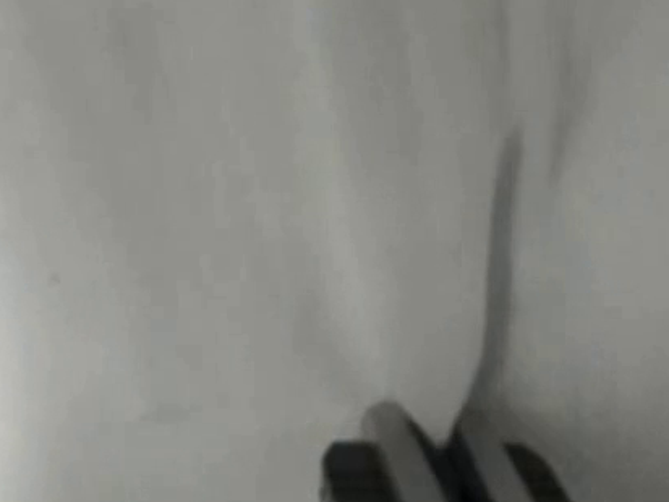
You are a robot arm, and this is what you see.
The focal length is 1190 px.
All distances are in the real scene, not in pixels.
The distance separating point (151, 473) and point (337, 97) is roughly 6 cm.
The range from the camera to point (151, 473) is 17 cm.
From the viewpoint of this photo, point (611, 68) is 16 cm away.
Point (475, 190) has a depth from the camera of 16 cm.
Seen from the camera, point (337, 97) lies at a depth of 16 cm.
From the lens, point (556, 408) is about 17 cm away.
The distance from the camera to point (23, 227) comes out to 17 cm.
